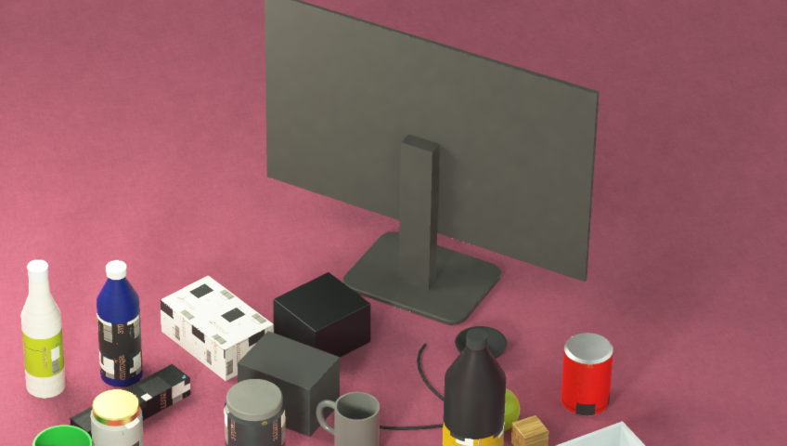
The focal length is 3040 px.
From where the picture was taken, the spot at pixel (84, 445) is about 14.6 feet away.
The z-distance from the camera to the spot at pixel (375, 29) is 15.3 feet.
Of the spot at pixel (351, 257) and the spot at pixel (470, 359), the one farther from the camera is the spot at pixel (351, 257).
